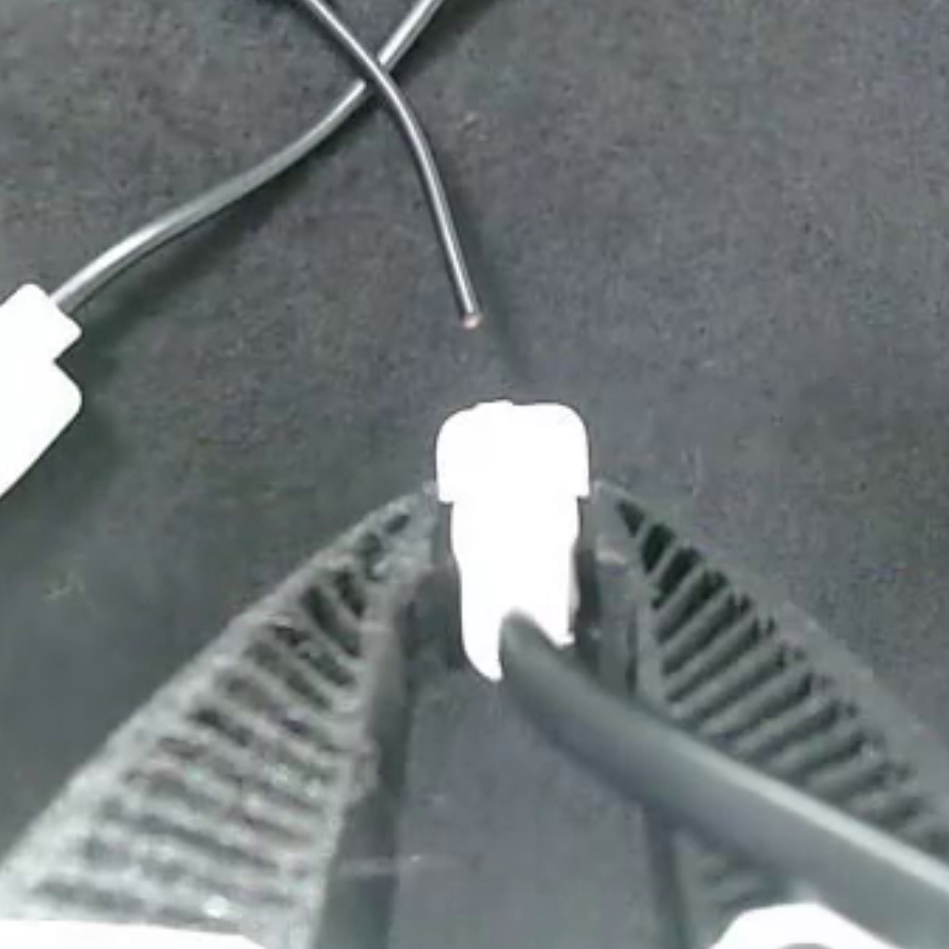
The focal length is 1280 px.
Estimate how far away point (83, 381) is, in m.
0.22
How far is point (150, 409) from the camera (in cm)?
21.5
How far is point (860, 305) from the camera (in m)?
0.22
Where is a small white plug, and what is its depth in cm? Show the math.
Pixel: (516, 485)
Endpoints: (453, 543), (576, 535)
Size in pixels = √((576 - 453)² + (543 - 535)²) = 123 px
Real size ≈ 1.2 cm
Depth = focal length × real size / size in pixels = 1280 × 1.2 / 123 = 12.5 cm
